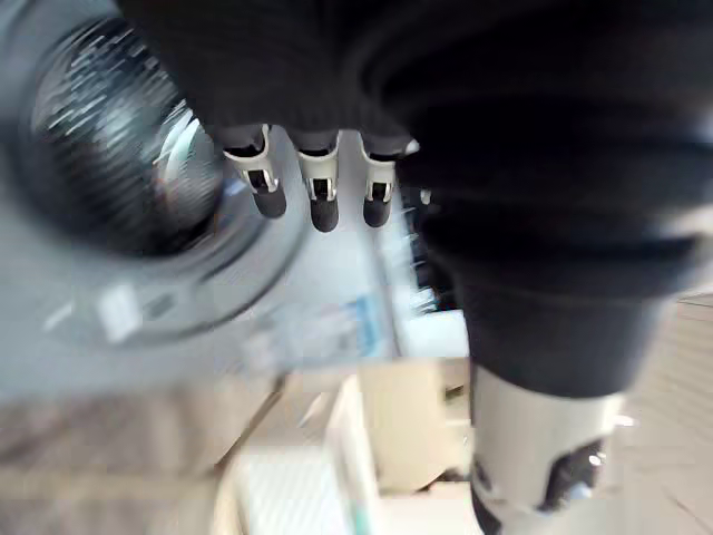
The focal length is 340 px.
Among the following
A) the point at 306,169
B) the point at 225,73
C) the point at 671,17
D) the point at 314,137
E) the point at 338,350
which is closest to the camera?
the point at 671,17

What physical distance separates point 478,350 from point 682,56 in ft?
0.158

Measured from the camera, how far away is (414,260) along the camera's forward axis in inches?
11.17

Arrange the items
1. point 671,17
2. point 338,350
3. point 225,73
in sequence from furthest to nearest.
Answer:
point 338,350, point 225,73, point 671,17

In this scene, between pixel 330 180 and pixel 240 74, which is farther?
pixel 330 180

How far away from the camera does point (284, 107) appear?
3.11 inches

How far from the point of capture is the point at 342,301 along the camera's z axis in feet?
0.962

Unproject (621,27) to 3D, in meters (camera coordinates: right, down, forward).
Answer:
(0.030, -0.029, 0.038)

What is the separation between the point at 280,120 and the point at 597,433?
9.5 centimetres

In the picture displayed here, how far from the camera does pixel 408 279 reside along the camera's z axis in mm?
286

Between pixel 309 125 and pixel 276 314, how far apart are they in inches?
9.37

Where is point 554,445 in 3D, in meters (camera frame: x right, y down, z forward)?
(0.032, 0.028, 0.056)

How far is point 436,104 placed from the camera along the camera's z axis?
0.054 metres

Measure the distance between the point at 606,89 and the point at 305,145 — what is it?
93mm

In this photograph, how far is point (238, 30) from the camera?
0.190 feet

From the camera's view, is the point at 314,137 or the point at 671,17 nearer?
the point at 671,17

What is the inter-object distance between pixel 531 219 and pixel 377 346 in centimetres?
25.4

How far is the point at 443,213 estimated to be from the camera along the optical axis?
6.0cm

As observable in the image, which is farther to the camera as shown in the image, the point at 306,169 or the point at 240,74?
the point at 306,169

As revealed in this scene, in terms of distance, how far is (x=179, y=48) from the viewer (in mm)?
64

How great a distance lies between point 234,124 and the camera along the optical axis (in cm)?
8.8

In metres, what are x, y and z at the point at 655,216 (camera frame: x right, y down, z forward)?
(0.040, -0.008, 0.046)
